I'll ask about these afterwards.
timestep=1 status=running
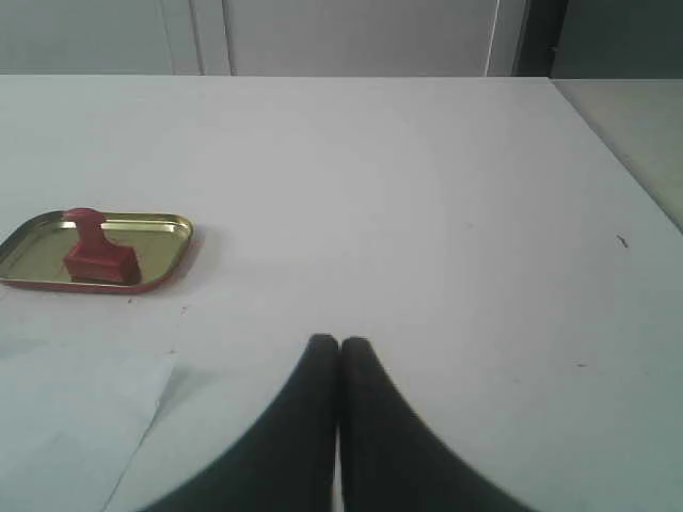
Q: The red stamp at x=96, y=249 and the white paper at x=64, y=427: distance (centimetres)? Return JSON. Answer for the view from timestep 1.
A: {"value_cm": 13.4}
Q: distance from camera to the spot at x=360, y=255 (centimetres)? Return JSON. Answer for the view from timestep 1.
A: {"value_cm": 40.2}
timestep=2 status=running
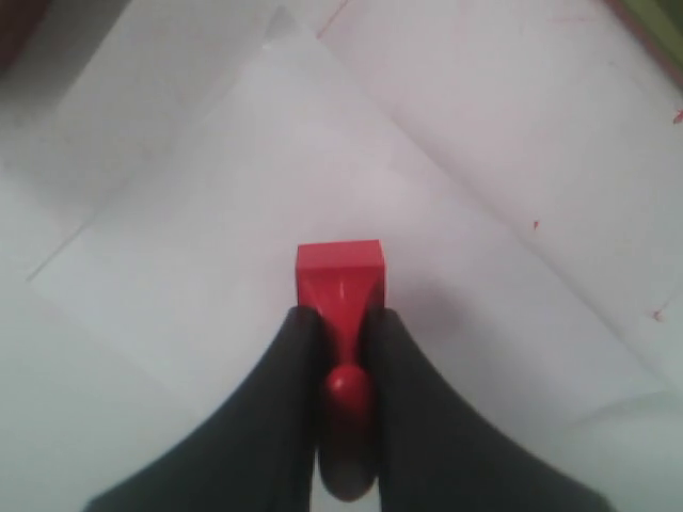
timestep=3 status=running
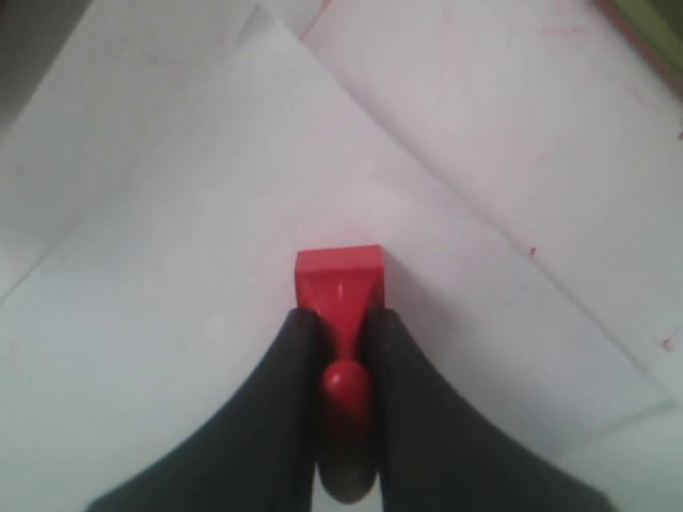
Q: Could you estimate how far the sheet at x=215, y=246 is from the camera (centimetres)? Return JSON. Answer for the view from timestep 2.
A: {"value_cm": 15.6}
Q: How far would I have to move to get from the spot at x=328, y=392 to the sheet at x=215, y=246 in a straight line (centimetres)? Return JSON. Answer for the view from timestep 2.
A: {"value_cm": 7.2}
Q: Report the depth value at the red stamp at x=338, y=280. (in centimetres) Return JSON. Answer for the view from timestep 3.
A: {"value_cm": 11.0}
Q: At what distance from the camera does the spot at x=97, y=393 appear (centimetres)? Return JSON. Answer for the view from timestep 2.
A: {"value_cm": 16.9}
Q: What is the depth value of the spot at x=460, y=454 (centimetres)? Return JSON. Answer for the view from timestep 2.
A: {"value_cm": 6.5}
